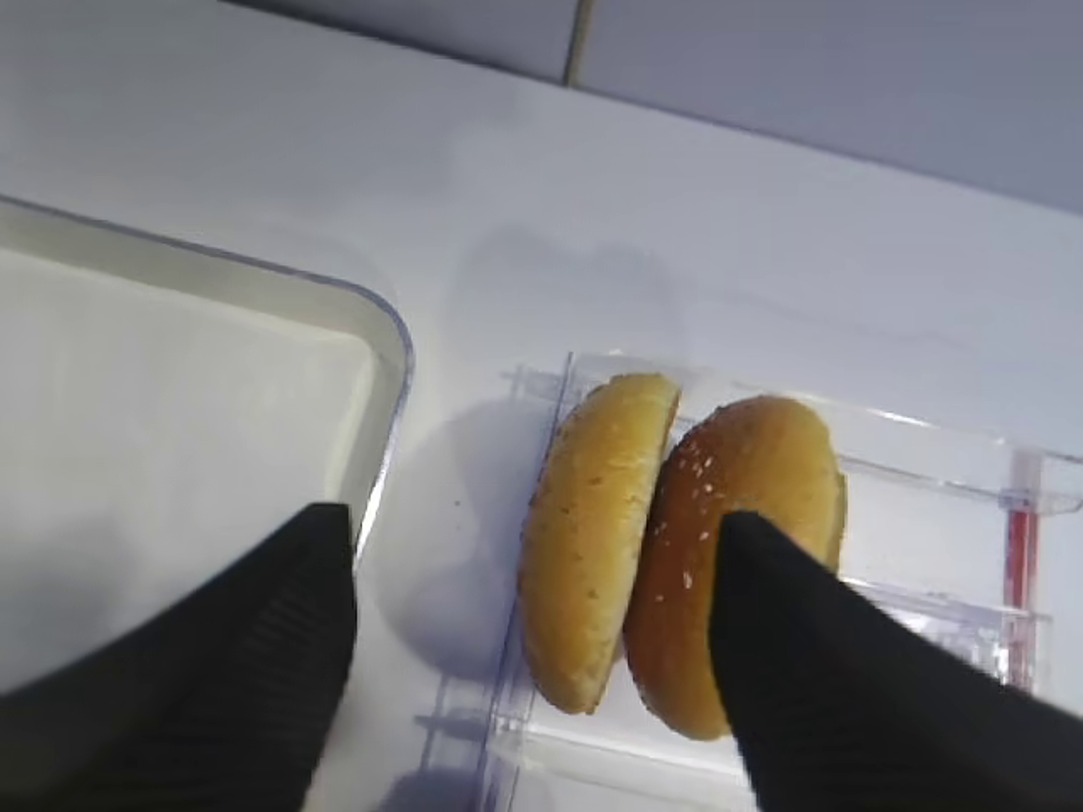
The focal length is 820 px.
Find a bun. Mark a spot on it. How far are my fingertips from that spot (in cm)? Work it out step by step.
Where the fingertips would meet: pixel (543, 549), depth ≈ 12.2 cm
Bun: pixel (584, 525), depth ≈ 19.1 cm
Forward = object depth − fingertip depth = 19.1 − 12.2 = 6.9 cm
Right of the fingertips ≈ 0.9 cm
Down from the fingertips ≈ 0.8 cm
Total distance = √(forward² + right² + down²) = √(6.9² + 0.9² + 0.8²) = 7.0 cm
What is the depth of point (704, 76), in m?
0.316
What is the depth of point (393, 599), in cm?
27.6
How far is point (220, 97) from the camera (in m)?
0.324
